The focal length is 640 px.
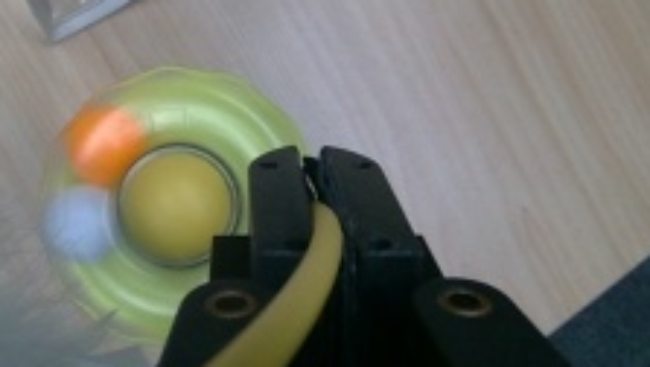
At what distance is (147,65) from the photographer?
0.347m

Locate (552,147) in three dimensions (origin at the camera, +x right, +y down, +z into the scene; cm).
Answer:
(14.9, -2.5, 43.5)

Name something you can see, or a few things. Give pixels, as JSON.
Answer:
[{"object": "yellow cord", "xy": [284, 316]}, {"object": "yellow-green ring toy", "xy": [173, 202]}]

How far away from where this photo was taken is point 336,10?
385mm

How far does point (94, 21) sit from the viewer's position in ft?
1.100

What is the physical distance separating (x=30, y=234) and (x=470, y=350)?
0.314m

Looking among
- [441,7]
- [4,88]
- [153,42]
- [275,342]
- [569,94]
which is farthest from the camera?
[569,94]

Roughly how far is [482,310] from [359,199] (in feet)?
0.092

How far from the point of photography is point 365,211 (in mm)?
93

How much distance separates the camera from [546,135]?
434 millimetres

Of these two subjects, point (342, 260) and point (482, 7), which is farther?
point (482, 7)

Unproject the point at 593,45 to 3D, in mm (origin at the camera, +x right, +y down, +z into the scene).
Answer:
(181, -95, 447)

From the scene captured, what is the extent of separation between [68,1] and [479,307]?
12.71 inches

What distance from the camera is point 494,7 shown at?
42.1 centimetres

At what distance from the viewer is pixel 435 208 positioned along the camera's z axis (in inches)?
16.03

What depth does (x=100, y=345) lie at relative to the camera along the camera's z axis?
34.0cm

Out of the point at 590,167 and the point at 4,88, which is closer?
the point at 4,88

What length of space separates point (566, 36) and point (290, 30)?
19.4 centimetres
